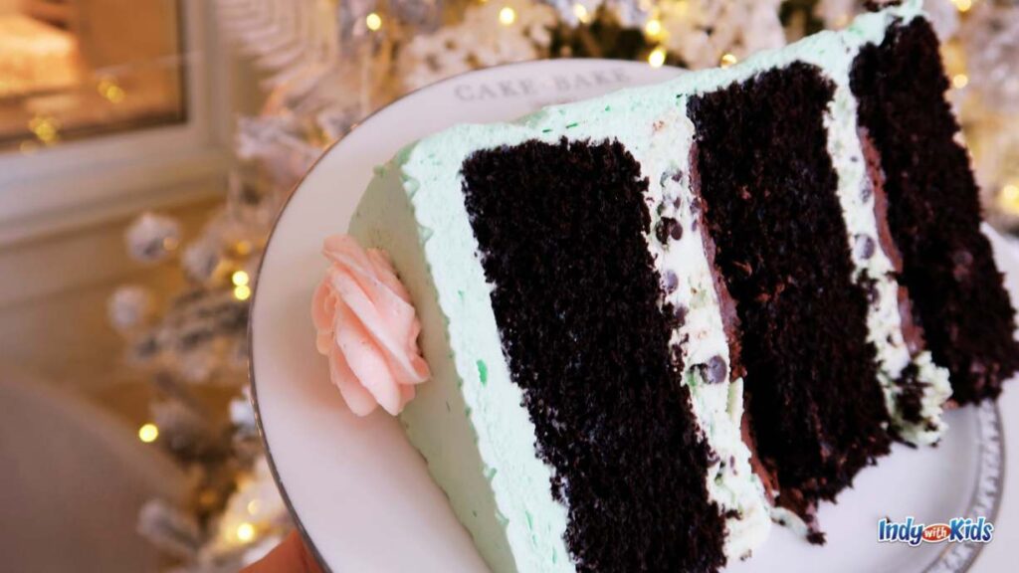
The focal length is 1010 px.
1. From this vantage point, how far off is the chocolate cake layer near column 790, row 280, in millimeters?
220 millimeters
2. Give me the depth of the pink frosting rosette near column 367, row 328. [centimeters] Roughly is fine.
19 centimeters
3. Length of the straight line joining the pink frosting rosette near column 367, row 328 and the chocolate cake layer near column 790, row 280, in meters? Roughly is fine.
0.09 meters
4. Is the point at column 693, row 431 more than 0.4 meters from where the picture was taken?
no
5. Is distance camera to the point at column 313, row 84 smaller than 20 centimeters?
no
